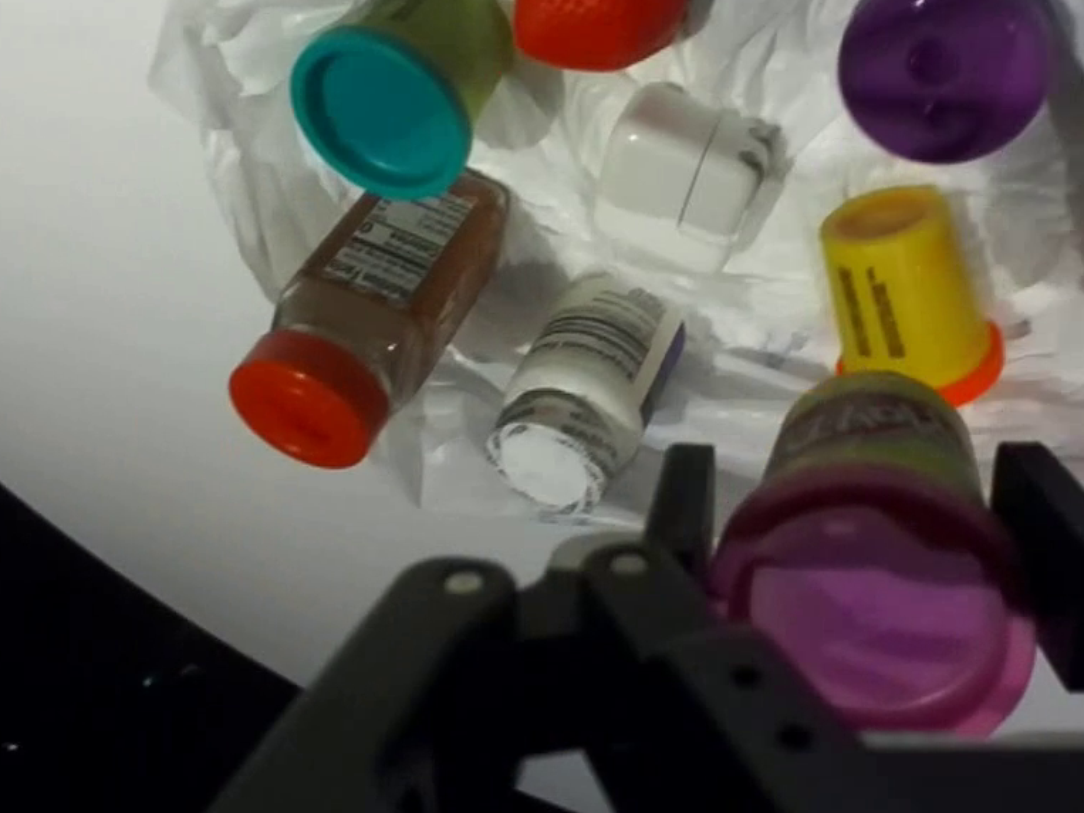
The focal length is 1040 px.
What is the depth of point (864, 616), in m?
0.151
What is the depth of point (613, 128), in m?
0.327
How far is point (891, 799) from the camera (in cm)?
7.8
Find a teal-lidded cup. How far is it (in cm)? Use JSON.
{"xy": [398, 73], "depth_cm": 27.6}
